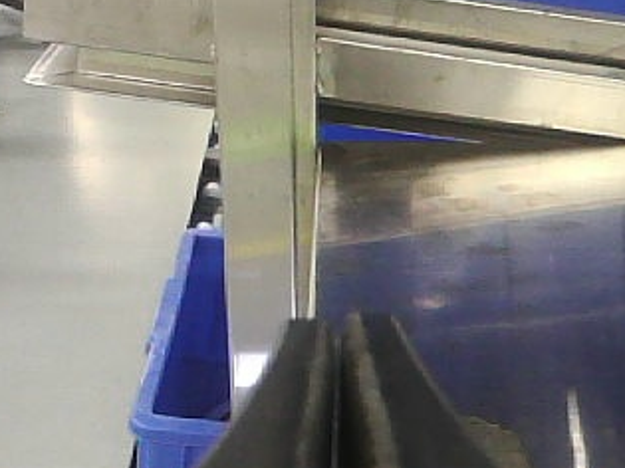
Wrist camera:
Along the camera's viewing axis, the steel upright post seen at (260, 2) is 591 mm out.
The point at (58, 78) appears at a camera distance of 678 mm.
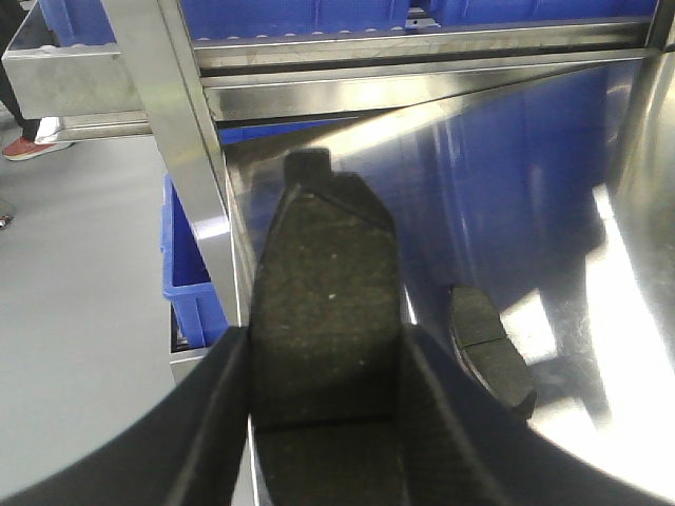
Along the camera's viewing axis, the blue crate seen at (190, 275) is 932 mm out.
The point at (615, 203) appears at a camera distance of 455 mm.
